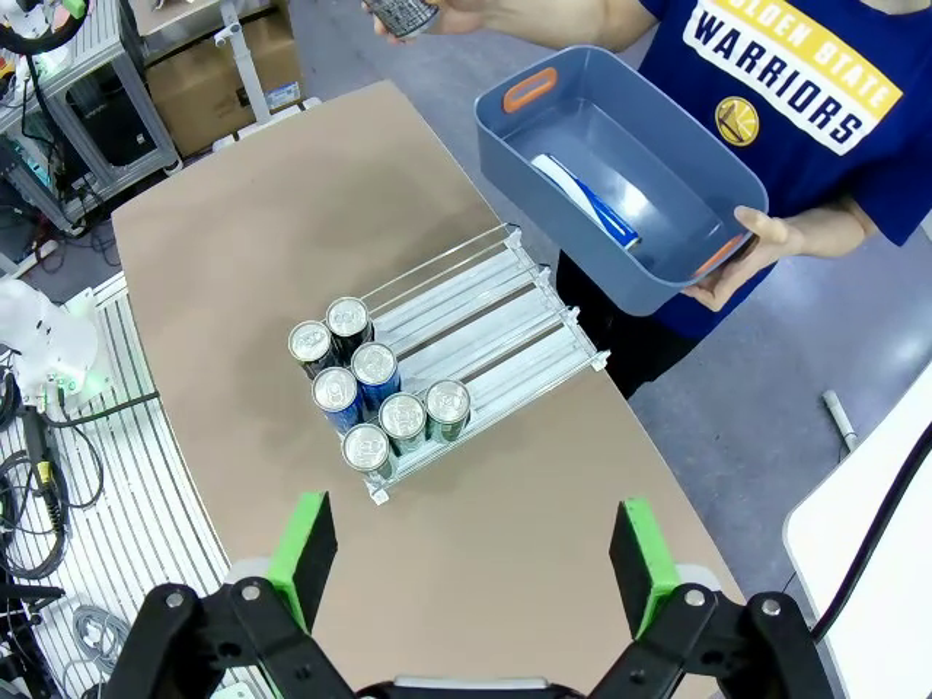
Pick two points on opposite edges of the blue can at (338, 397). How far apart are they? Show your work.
True size ≈ 4.7 cm
Edges: (321, 409), (357, 386)
Apparent size = √((357 - 321)² + (409 - 386)²) = 43 px
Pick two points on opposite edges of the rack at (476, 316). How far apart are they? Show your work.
True size ≈ 26.1 cm
Edges: (398, 277), (490, 425)
Apparent size = √((490 - 398)² + (425 - 277)²) = 174 px
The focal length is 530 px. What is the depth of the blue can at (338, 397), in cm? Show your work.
Distance = focal length × true size / apparent size = 530 × 4.7 / 43 = 57.9 cm
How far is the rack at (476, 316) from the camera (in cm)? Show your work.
Distance = focal length × true size / apparent size = 530 × 26.1 / 174 = 79.5 cm
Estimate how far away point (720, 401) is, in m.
1.717
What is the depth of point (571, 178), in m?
0.527
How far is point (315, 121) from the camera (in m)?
0.870
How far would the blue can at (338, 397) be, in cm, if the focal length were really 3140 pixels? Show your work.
Distance = focal length × true size / apparent size = 3140 × 4.7 / 43 = 343.2 cm
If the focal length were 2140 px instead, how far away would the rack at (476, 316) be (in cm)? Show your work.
Distance = focal length × true size / apparent size = 2140 × 26.1 / 174 = 321.0 cm
